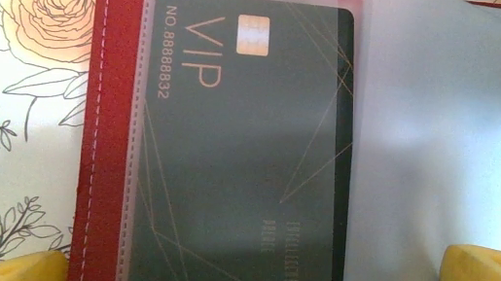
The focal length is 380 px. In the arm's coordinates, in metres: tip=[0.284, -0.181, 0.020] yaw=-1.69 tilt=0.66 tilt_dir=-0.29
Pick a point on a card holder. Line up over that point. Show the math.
Card holder: at (93, 184)
Spot straight below the gripper: (254, 264)
Offset right in the image ≈ -0.040 m
Offset up in the image ≈ 0.020 m
Image right, in the arm's axes = (cos(yaw), sin(yaw)) = (cos(-1.69), sin(-1.69)) = (-0.119, -0.993)
Image up, in the arm's axes = (-sin(yaw), cos(yaw)) = (0.993, -0.119)
Move = offset right × image right + offset up × image up = -0.040 × (-0.119, -0.993) + 0.020 × (0.993, -0.119) = (0.025, 0.037) m
New position = tip + move = (0.284, -0.181) + (0.025, 0.037) = (0.309, -0.144) m
Length of the move = √(0.025² + 0.037²) = 0.045 m
Lined up before moving (within 0.02 m)? 0.045 ≥ 0.02, so no
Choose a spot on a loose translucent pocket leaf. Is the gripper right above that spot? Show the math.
Loose translucent pocket leaf: at (439, 135)
Spot straight below the gripper: (254, 264)
Offset right in the image ≈ 0.048 m
Offset up in the image ≈ 0.032 m
Image right, in the arm's axes = (cos(yaw), sin(yaw)) = (cos(-1.69), sin(-1.69)) = (-0.119, -0.993)
Image up, in the arm's axes = (-sin(yaw), cos(yaw)) = (0.993, -0.119)
Move = offset right × image right + offset up × image up = 0.048 × (-0.119, -0.993) + 0.032 × (0.993, -0.119) = (0.026, -0.051) m
New position = tip + move = (0.284, -0.181) + (0.026, -0.051) = (0.310, -0.232) m
Length of the move = √(0.026² + (-0.051)²) = 0.057 m
Lined up (within 0.02 m)? 0.057 ≥ 0.02, so no
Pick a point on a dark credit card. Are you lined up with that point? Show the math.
Dark credit card: at (234, 174)
Spot straight below the gripper: (254, 264)
Offset right in the image ≈ -0.005 m
Offset up in the image ≈ 0.023 m
Image right, in the arm's axes = (cos(yaw), sin(yaw)) = (cos(-1.69), sin(-1.69)) = (-0.119, -0.993)
Image up, in the arm's axes = (-sin(yaw), cos(yaw)) = (0.993, -0.119)
Move = offset right × image right + offset up × image up = -0.005 × (-0.119, -0.993) + 0.023 × (0.993, -0.119) = (0.023, 0.002) m
New position = tip + move = (0.284, -0.181) + (0.023, 0.002) = (0.307, -0.179) m
Length of the move = √(0.023² + 0.002²) = 0.023 m
Lined up (within 0.02 m)? 0.023 ≥ 0.02, so no
